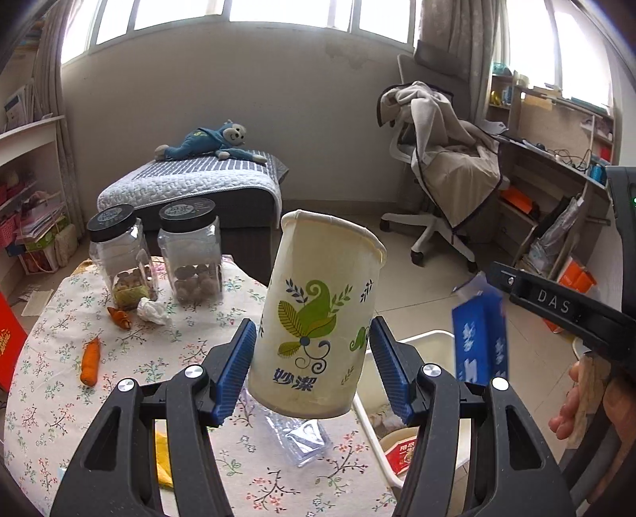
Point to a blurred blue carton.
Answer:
[481, 338]

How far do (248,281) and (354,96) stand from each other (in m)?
1.12

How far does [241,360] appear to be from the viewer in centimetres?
8.8

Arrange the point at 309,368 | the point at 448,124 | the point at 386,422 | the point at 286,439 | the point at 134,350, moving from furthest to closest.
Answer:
the point at 448,124 → the point at 386,422 → the point at 134,350 → the point at 286,439 → the point at 309,368

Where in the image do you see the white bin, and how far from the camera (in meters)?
(421, 342), 0.372 meters

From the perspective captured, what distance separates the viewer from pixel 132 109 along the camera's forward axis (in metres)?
0.76

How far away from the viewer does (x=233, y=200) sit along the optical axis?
59.1 centimetres

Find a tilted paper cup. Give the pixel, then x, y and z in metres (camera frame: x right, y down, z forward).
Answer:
(322, 318), at (0.003, 0.020, 0.085)

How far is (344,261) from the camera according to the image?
87mm

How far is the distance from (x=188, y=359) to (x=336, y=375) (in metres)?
0.29

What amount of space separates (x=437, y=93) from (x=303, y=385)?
4.085 feet

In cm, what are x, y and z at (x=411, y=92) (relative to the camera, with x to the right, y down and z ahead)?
(41.3, -72.1, 78.7)

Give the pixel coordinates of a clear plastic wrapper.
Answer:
(302, 436)

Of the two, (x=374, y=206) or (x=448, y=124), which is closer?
(x=448, y=124)

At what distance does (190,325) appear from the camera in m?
0.34

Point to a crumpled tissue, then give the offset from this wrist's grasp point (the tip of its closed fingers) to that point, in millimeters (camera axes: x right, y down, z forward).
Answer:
(153,312), offset (-245, 41, 184)

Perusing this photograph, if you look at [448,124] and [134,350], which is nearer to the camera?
[134,350]

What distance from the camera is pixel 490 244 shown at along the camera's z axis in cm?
136.8

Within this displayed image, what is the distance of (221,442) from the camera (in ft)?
0.69

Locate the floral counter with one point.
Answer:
[48, 398]

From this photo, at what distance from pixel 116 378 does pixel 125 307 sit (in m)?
0.14

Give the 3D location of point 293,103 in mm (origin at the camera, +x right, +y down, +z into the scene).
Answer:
(-95, -773, 1002)

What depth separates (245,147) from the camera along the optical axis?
107.0 cm
